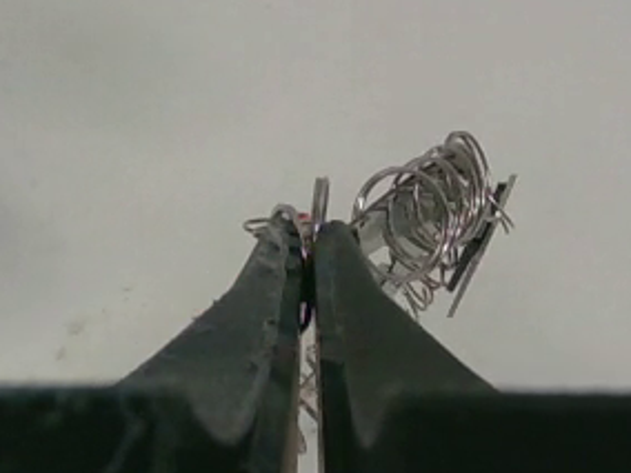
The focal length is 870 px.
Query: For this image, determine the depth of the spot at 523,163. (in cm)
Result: 45.0 centimetres
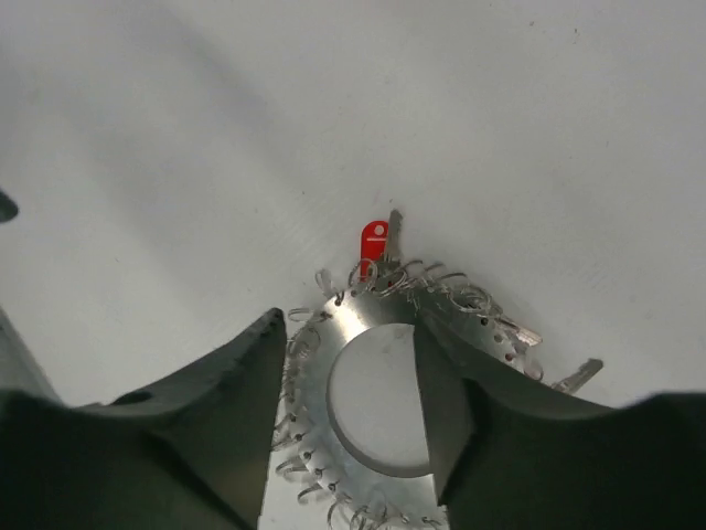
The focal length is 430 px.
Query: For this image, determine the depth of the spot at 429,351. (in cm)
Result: 11.8 centimetres
